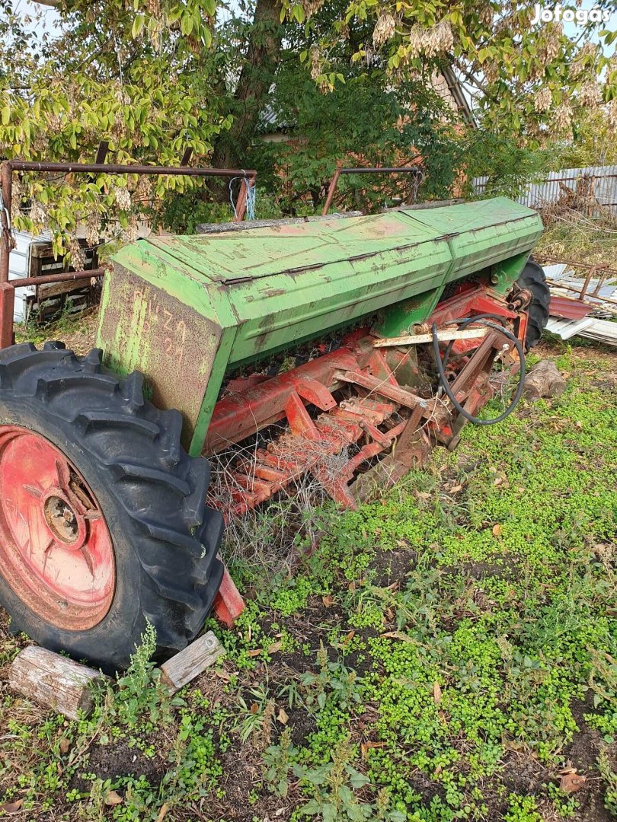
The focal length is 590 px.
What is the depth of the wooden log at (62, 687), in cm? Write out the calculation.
Edges: (11, 663), (93, 698)
Physical size ≈ 32.3 cm
Apparent size = √((93 − 11)² + (698 − 663)²) = 89 px
Distance = focal length × physical size / apparent size = 590 × 32.3 / 89 = 214.1 cm
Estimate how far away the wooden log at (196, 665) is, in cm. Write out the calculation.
Edges: (162, 682), (218, 640)
Physical size ≈ 26.4 cm
Apparent size = √((218 − 162)² + (682 − 640)²) = 70 px
Distance = focal length × physical size / apparent size = 590 × 26.4 / 70 = 222.5 cm
